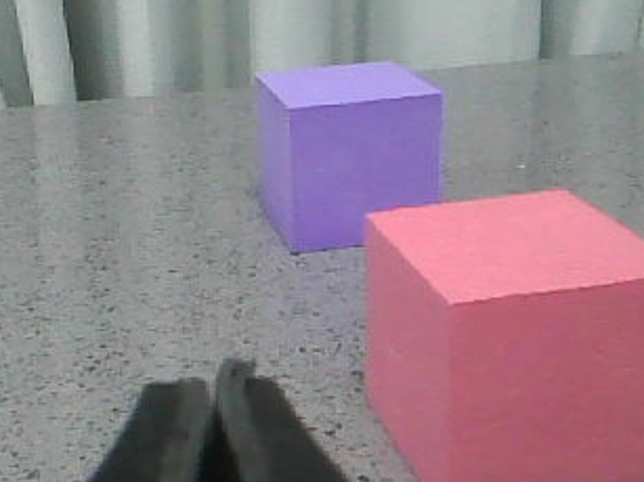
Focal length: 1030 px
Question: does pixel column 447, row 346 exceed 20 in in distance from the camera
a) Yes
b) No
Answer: b)

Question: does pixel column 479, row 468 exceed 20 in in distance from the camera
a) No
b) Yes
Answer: a)

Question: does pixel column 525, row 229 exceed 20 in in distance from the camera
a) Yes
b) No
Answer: b)

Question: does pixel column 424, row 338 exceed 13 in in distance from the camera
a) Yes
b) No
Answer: b)

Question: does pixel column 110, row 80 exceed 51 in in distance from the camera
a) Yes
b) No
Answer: b)

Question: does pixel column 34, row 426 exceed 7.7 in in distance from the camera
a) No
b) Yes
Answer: b)

